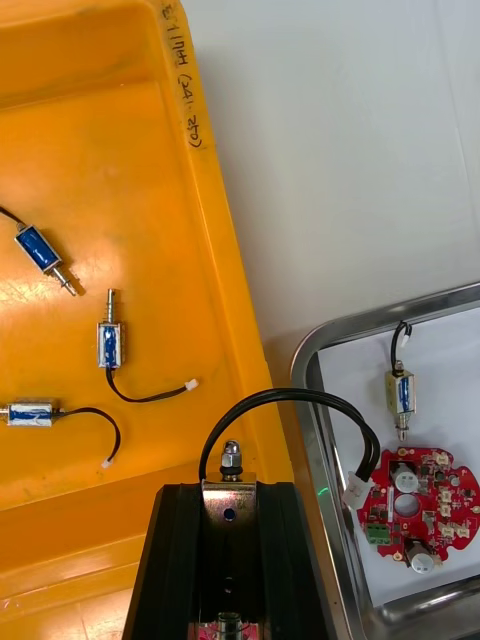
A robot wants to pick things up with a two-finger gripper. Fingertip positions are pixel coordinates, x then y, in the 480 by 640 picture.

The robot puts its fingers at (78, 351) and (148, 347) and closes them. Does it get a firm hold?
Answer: Yes

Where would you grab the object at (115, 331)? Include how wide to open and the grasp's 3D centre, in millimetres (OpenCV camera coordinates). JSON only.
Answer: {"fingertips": [[84, 351], [142, 345]], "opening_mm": 40, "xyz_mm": [-81, 27, 272]}

